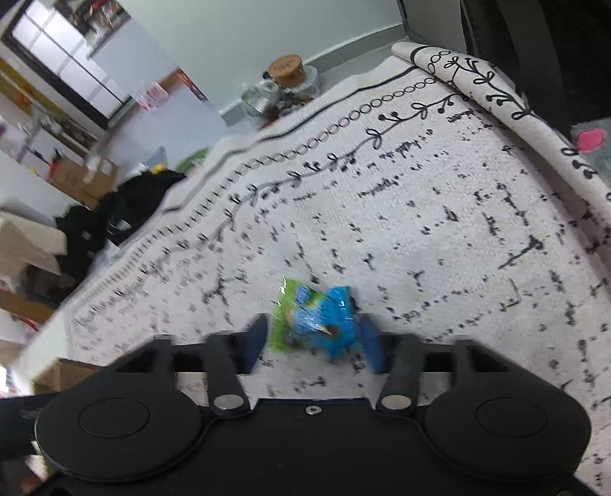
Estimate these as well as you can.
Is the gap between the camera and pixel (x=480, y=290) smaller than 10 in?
yes
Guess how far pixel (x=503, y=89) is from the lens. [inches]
5.2 in from the camera.
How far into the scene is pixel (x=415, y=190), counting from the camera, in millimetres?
About 181 mm from the camera.
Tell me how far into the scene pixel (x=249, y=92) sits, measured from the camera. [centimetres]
Looks like 95.2 cm.
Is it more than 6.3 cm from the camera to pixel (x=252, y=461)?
no
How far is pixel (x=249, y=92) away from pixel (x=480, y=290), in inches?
About 42.5 in.
